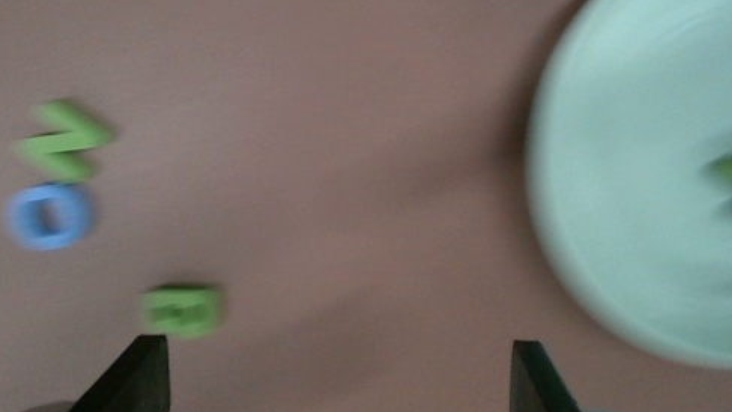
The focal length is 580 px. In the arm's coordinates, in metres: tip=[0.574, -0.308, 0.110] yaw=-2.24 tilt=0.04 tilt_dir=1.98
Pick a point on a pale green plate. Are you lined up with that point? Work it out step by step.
Pale green plate: pixel (711, 50)
Where the gripper would land: (360, 248)
Gap right in the picture ≈ 0.157 m
Gap up in the picture ≈ 0.091 m
Picture right, in the arm's axes = (cos(yaw), sin(yaw)) = (cos(-2.24), sin(-2.24)) = (-0.620, -0.784)
Picture up, in the arm's axes = (-sin(yaw), cos(yaw)) = (0.784, -0.620)
Move = gap right × picture right + gap up × picture up = 0.157 × (-0.620, -0.784) + 0.091 × (0.784, -0.620) = (-0.026, -0.180) m
Goal = tip + move = (0.574, -0.308) + (-0.026, -0.180) = (0.548, -0.488) m
Distance to move = √((-0.026)² + (-0.180)²) = 0.182 m
Lined up (within 0.02 m)? 0.182 ≥ 0.02, so no
